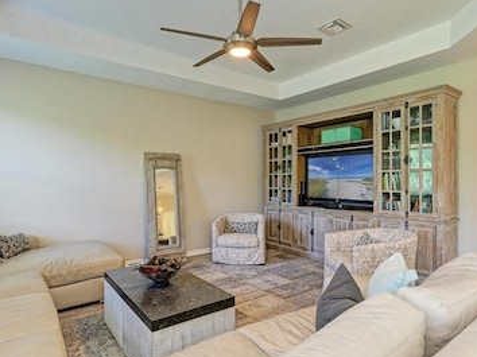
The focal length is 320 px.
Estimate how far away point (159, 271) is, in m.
2.35
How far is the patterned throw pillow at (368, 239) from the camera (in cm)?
336.3
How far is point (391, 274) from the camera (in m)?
1.51
